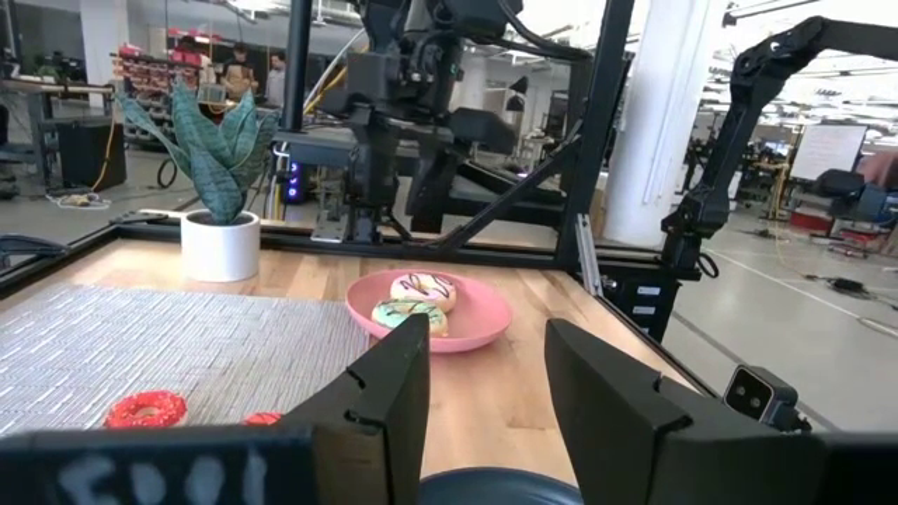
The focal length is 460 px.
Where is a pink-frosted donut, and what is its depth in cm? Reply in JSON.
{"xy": [416, 286], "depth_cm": 54.4}
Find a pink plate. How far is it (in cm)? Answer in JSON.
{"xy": [481, 313], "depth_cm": 56.0}
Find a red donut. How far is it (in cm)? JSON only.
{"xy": [150, 408], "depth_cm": 32.5}
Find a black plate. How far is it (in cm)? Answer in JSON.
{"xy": [463, 483], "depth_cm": 29.5}
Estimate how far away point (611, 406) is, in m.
0.074
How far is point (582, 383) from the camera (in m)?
0.084
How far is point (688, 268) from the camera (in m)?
0.948
